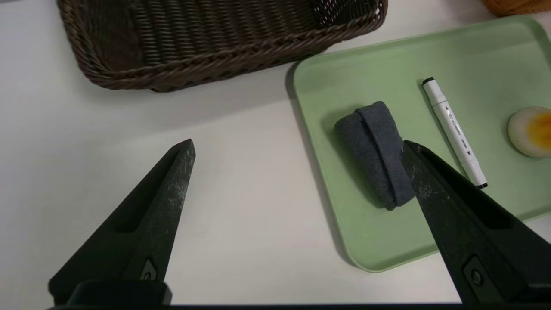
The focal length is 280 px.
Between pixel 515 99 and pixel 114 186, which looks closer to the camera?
pixel 114 186

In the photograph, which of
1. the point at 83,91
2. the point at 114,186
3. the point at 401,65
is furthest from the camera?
the point at 401,65

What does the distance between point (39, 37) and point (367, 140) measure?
421 millimetres

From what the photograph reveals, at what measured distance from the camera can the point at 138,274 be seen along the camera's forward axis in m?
0.070

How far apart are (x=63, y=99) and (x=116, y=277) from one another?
0.358 metres

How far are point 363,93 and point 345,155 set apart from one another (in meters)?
0.089

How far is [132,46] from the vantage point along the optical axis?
329mm

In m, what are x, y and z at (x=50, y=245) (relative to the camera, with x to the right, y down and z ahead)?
(-0.240, 0.095, 0.293)

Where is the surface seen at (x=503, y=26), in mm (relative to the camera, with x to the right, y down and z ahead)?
(334, -190, 402)

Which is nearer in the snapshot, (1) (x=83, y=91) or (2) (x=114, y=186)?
(2) (x=114, y=186)

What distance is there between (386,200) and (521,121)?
0.220 m

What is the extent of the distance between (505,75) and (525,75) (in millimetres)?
31

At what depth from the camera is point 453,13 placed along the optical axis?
0.410 meters

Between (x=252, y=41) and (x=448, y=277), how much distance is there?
37.4 centimetres

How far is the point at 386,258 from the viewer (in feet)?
1.045

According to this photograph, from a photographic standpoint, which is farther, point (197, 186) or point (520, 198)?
point (520, 198)

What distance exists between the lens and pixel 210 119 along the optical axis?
1.111 ft

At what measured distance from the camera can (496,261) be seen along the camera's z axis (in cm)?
6.9

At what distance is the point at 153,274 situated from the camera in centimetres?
7.9

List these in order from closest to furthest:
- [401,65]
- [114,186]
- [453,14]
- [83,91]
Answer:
[114,186], [83,91], [401,65], [453,14]

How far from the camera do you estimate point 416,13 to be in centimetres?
40.4

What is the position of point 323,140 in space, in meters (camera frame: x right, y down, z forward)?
(0.060, -0.020, 0.343)

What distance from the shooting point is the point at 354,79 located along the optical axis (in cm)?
36.5
